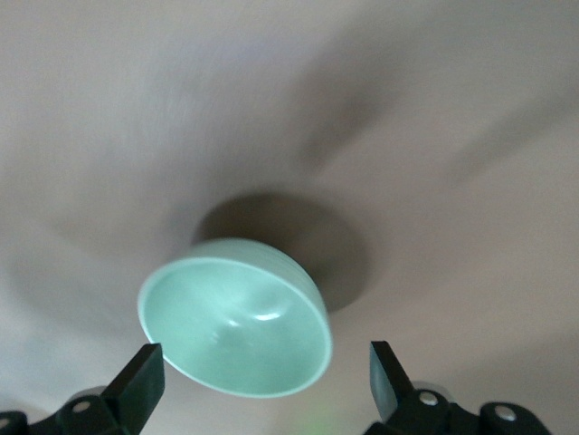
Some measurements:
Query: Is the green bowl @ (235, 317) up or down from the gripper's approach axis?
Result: down
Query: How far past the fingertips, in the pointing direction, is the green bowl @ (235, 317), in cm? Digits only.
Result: 10.3
